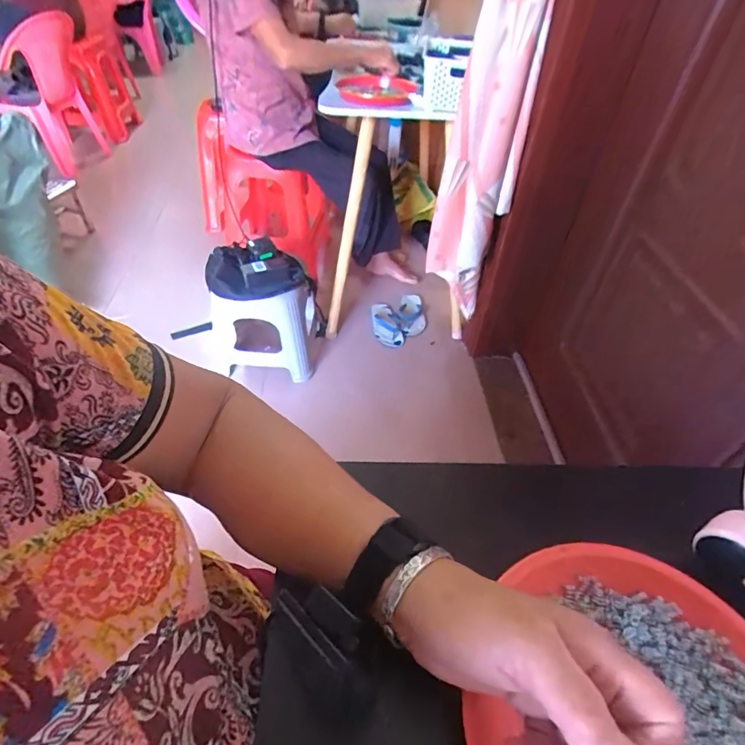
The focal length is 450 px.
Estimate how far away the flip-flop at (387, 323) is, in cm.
172.3
